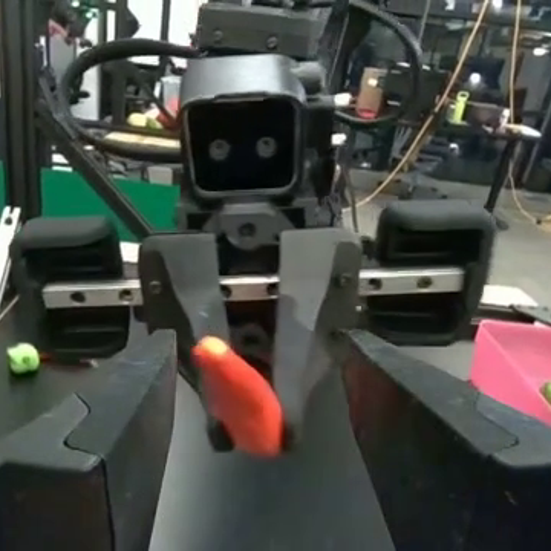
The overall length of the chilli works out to 36mm.
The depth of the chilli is 125mm.
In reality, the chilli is 17mm wide.
